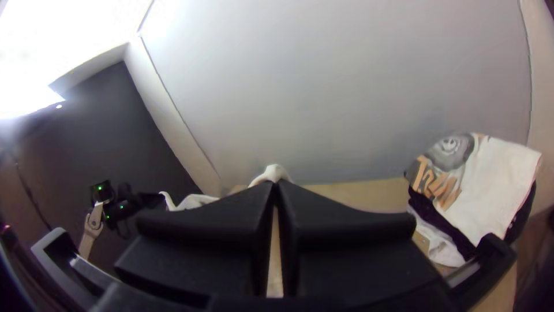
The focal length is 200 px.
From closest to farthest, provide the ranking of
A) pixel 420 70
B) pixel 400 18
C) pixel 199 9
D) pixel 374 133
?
pixel 400 18, pixel 420 70, pixel 374 133, pixel 199 9

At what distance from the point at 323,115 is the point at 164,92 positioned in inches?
43.90

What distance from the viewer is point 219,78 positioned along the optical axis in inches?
35.88

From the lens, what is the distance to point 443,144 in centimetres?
35.4

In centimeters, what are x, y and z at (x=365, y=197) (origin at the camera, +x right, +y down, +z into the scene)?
(29.4, 21.8, 59.1)

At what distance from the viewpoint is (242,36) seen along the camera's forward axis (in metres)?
0.728

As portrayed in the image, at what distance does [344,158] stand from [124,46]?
175.7cm

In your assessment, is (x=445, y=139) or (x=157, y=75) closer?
(x=445, y=139)

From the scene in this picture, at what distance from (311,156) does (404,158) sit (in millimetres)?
415

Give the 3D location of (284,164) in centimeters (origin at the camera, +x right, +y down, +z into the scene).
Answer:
(3.6, 16.5, 100.2)

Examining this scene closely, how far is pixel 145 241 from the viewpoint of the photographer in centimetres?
3.6

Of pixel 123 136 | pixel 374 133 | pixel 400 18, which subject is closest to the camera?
pixel 400 18

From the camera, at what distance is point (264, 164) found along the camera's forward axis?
1081 mm

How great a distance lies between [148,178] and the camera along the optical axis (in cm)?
145.2

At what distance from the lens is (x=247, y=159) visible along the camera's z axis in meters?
1.137

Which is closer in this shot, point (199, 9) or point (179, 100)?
point (199, 9)

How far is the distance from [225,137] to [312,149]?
21.03 inches

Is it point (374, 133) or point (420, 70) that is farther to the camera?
point (374, 133)

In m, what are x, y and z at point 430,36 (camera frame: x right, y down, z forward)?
(0.459, -0.288, 0.411)

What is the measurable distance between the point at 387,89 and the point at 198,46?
85.9 centimetres

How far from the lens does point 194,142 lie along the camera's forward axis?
4.457 feet

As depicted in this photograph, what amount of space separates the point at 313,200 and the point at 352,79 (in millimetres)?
642

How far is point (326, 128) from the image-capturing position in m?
0.775
